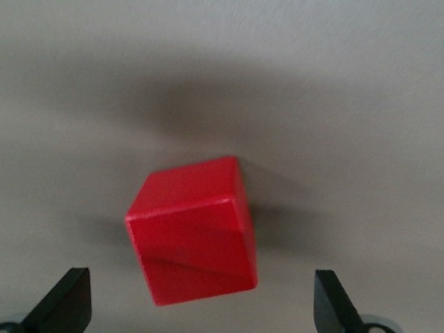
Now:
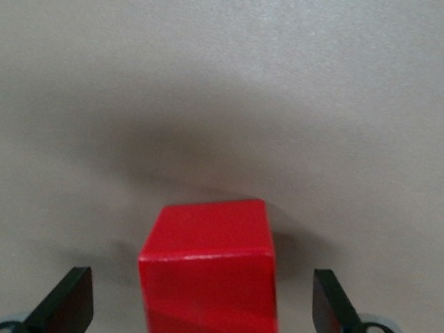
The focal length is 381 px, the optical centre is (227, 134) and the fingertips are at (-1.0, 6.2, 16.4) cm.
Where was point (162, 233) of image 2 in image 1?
[147, 194]
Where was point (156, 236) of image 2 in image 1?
[141, 198]
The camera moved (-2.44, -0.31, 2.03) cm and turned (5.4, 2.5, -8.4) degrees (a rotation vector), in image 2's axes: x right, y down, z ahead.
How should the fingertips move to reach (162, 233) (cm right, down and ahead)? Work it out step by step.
In image 1: (147, 194)
Lens distortion: small
Corrected for the turn = (147, 194) rotated by (-5.4, -2.5, 8.4) degrees = (117, 218)
Parallax in x = 117 - 162 = -45 px
Pixels from centre = 117 - 227 = -110 px
Depth = (focal length × move right - pixels from centre × move ahead) / parallax = (381 × (-2.44) - (-110) × 2.03) / (-45) = (-929.64 - (-223.3)) / (-45) = -706.34 / (-45) = 15.7 cm
Right of the camera = (x - centre x) × depth / focal length = (162 - 227) × 15.7 / 381 = -2.7 cm
Down from the camera = (y - centre y) × depth / focal length = (233 - 134) × 15.7 / 381 = 4.1 cm
From the fingertips = (right, down, depth) - fingertips = (-2.7, 4.1, 15.7) - (-1.0, 6.2, 16.4) = (-1.7, -2.1, -0.7) cm
Is that point where the fingertips would close? no
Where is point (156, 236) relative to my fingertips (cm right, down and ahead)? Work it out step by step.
In image 1: (141, 198)
Lens distortion: small
Corrected for the turn = (141, 198) rotated by (-5.4, -2.5, 8.4) degrees = (110, 221)
Parallax in x = 110 - 156 = -46 px
Pixels from centre = 110 - 227 = -117 px
Depth = (focal length × move right - pixels from centre × move ahead) / parallax = (381 × (-2.44) - (-117) × 2.03) / (-46) = (-929.64 - (-237.51)) / (-46) = -692.13 / (-46) = 15.0 cm
Right of the camera = (x - centre x) × depth / focal length = (156 - 227) × 15.0 / 381 = -2.8 cm
Down from the camera = (y - centre y) × depth / focal length = (236 - 134) × 15.0 / 381 = 4.0 cm
From the fingertips = (right, down, depth) - fingertips = (-2.8, 4.0, 15.0) - (-1.0, 6.2, 16.4) = (-1.8, -2.2, -1.4) cm
Is that point where the fingertips would close? no
